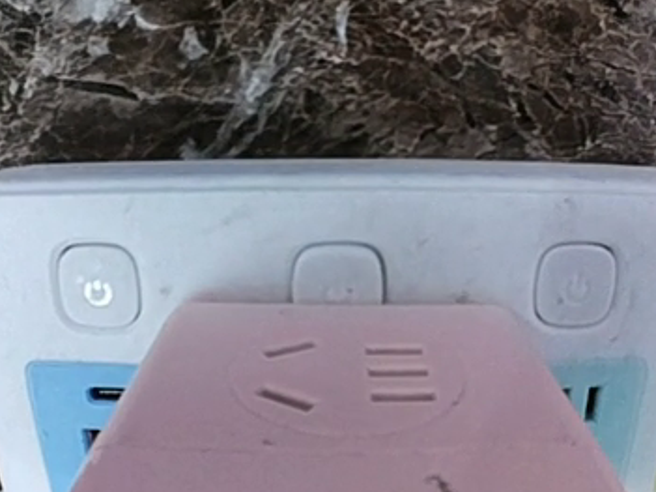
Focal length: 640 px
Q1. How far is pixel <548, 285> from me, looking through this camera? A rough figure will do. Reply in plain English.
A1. Maybe 10 cm.

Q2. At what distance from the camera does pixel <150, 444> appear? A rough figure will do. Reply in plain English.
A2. Roughly 7 cm.

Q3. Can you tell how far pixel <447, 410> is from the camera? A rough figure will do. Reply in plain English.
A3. Estimated at 8 cm.

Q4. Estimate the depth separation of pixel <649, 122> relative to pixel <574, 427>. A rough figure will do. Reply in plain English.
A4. Depth difference is 6 cm.

